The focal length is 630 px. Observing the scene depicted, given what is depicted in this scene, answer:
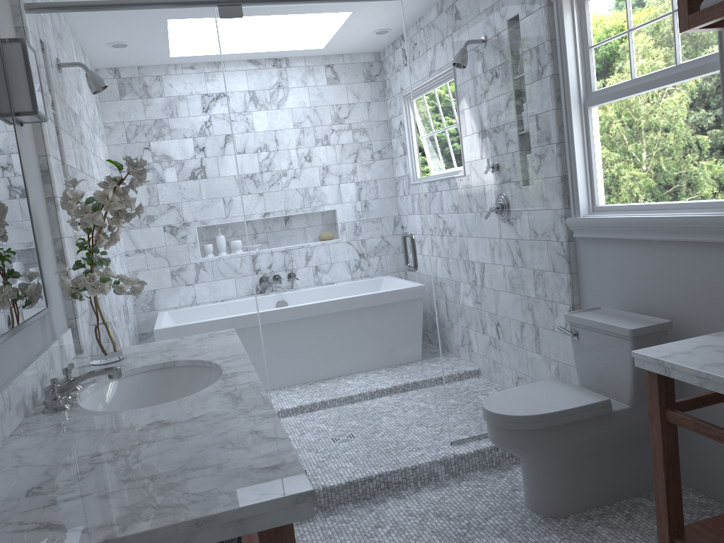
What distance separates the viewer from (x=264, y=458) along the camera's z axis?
119 cm

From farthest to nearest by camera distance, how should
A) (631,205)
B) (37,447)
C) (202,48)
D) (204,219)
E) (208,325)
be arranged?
(202,48), (204,219), (208,325), (631,205), (37,447)

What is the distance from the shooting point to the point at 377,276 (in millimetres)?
6896

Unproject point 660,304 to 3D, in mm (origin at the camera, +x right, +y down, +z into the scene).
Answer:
(1239, 136, 2600)

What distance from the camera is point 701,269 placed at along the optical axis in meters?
2.36

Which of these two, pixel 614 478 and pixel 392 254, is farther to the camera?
pixel 392 254

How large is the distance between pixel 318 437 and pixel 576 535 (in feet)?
9.23

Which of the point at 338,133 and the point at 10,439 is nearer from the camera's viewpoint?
the point at 10,439

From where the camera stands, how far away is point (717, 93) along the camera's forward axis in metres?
12.6

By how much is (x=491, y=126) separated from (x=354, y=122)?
1.79 m

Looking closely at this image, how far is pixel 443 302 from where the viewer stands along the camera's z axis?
6407 millimetres

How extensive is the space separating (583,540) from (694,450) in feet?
2.09

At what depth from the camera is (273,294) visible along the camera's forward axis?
656 cm

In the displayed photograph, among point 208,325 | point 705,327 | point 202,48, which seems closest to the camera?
point 705,327

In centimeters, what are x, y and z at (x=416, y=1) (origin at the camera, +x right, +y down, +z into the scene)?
(61, -307, 712)

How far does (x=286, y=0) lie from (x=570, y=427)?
2.10 m

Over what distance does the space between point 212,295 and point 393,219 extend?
7.17 feet

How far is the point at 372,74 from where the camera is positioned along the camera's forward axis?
25.4ft

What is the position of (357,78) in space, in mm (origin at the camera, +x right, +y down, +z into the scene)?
(-56, -2357, 7669)

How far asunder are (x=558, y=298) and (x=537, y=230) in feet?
2.15

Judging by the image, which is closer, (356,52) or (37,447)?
(37,447)

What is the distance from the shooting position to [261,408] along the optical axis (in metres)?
1.50

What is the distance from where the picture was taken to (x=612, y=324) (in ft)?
8.15
